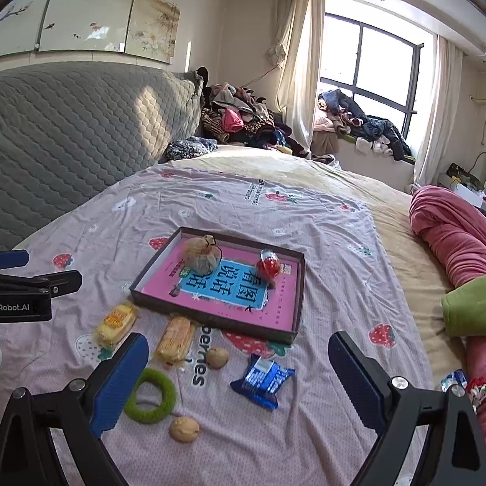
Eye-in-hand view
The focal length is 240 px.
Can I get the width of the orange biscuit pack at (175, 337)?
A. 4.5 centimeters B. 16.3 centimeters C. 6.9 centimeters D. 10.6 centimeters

A

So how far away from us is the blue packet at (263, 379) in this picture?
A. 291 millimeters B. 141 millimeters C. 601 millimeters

A

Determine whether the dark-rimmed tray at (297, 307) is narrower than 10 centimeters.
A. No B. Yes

A

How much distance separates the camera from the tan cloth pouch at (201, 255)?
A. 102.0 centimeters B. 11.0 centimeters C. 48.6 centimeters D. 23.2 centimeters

C

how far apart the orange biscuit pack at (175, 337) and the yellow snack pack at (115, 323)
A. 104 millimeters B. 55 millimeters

A

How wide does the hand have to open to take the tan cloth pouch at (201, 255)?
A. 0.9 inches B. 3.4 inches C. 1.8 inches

B

